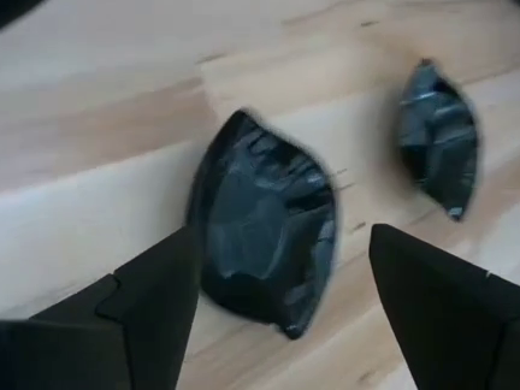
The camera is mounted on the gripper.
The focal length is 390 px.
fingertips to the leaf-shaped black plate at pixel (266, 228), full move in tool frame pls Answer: 0.4 centimetres left, 3.1 centimetres down and 7.0 centimetres forward.
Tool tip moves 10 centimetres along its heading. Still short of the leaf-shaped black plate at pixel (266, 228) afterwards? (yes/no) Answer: No.
